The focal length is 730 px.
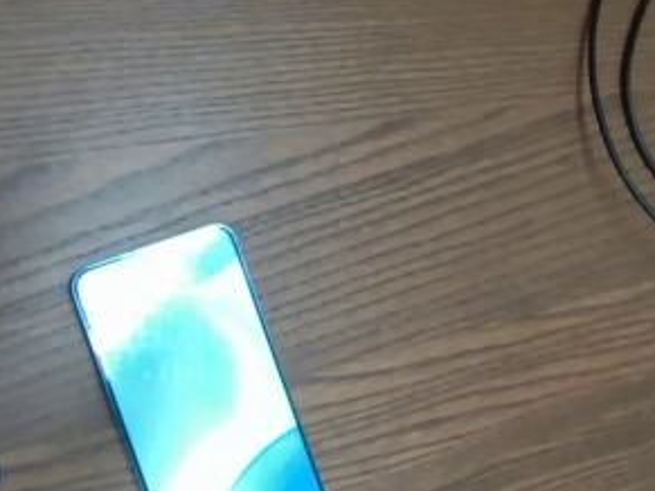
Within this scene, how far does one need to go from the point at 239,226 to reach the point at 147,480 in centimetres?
12.0

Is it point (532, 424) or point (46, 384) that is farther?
point (532, 424)

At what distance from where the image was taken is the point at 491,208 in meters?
0.409

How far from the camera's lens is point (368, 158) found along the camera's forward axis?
1.254ft

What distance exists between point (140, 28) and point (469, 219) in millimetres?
198

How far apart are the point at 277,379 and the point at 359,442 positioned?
0.186 feet

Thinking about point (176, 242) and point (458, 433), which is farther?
point (458, 433)

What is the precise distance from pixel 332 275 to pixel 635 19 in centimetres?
27.6

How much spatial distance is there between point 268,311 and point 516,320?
144 millimetres

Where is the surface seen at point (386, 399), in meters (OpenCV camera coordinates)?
(0.030, 0.077, 0.372)

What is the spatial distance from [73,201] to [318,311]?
12.6cm

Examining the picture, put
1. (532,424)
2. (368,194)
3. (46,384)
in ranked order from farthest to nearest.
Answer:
(532,424), (368,194), (46,384)

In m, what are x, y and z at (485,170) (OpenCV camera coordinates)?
(0.089, -0.043, 0.410)

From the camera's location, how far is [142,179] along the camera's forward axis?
337mm

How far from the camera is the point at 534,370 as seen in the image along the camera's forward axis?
1.341 feet

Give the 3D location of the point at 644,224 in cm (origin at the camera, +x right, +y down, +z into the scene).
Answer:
(19.9, -1.4, 45.3)

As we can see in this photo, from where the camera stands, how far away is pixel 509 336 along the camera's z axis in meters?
0.405

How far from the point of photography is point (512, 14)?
16.94 inches

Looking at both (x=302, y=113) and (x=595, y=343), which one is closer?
(x=302, y=113)

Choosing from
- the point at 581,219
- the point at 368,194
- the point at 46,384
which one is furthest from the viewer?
the point at 581,219

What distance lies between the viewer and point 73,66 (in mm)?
330

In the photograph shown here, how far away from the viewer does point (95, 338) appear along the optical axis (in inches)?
12.38

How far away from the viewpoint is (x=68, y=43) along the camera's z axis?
0.330 meters
